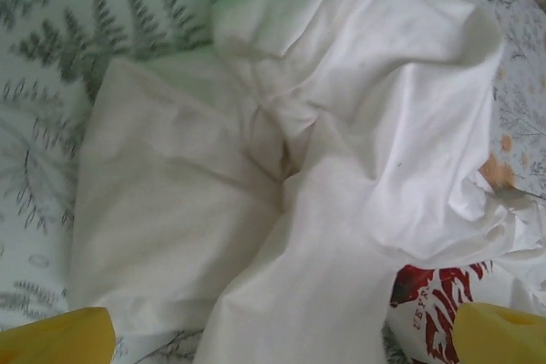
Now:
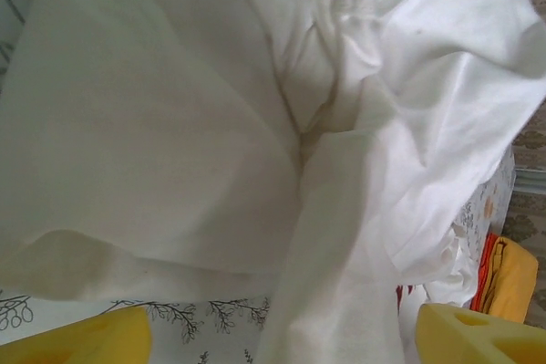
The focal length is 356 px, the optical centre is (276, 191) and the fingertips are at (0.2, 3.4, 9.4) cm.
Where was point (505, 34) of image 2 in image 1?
[437, 36]
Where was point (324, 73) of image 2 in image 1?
[275, 136]
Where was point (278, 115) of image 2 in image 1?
[255, 174]
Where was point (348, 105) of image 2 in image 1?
[299, 151]
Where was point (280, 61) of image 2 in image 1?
[239, 141]
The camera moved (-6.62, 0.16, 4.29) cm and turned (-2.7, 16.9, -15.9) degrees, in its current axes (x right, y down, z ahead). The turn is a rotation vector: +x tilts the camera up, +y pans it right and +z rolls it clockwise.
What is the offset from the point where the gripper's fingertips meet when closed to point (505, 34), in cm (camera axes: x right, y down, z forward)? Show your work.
Match in image 1: (437, 36)
Lens distortion: small
Without the rotation = (437, 36) rotated by (2.7, -16.9, 15.9) degrees = (360, 65)
Shift in x = 360 - 505 = -145 px
Pixels from centre = 360 - 276 = 84 px
Depth = (focal length * move right - pixels from centre * move ahead) / shift = (356 * (-6.62) - 84 * 4.29) / (-145) = (-2356.72 - 360.36) / (-145) = -2717.08 / (-145) = 18.7 cm
Right of the camera: about 12.1 cm
Down from the camera: about -8.4 cm
Offset = (right, down, depth) - fingertips = (12.1, -8.4, 18.7) - (0.2, 3.4, 9.4) = (11.9, -11.8, 9.3) cm
Between the fingers? no
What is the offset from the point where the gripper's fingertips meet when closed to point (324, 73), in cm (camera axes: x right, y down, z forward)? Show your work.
Match in image 1: (275, 136)
Lens distortion: small
Without the rotation = (275, 136) rotated by (2.7, -16.9, 15.9) degrees = (186, 103)
Shift in x = 186 - 324 = -138 px
Pixels from centre = 186 - 276 = -90 px
Depth = (focal length * move right - pixels from centre * move ahead) / shift = (356 * (-6.62) - (-90) * 4.29) / (-138) = (-2356.72 - (-386.1)) / (-138) = -1970.62 / (-138) = 14.3 cm
Right of the camera = (x - centre x) * depth / focal length = (324 - 276) * 14.3 / 356 = 1.9 cm
Down from the camera = (y - centre y) * depth / focal length = (73 - 191) * 14.3 / 356 = -4.7 cm
Offset = (right, down, depth) - fingertips = (1.9, -4.7, 14.3) - (0.2, 3.4, 9.4) = (1.7, -8.1, 4.9) cm
Between the fingers? no
